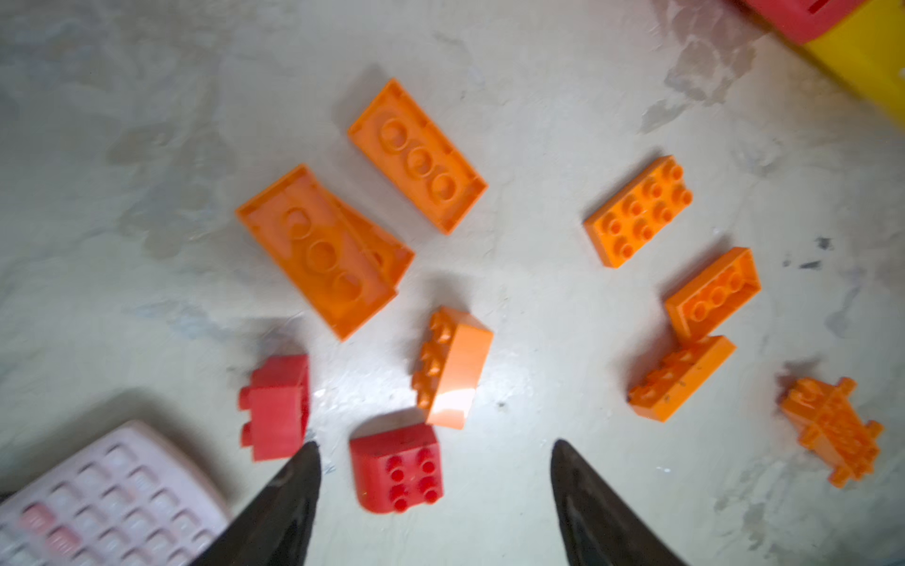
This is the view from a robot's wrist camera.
1. Which edge should a side-to-side scan start from, right or left, if the small red four-stud brick @ 399,468 is meant to come after the pink calculator?
left
2. If this photo were flipped upside down, would the pink calculator appear below the nearby orange brick @ 453,367?
no
3. If you slide a sheet of paper down over the printed photo from its top edge, which of the pink calculator or the nearby orange brick @ 453,367 gets hidden first?
the nearby orange brick
4. If the camera pans right, does the pink calculator leave the frame earlier or later than whatever is at the centre right now?
earlier
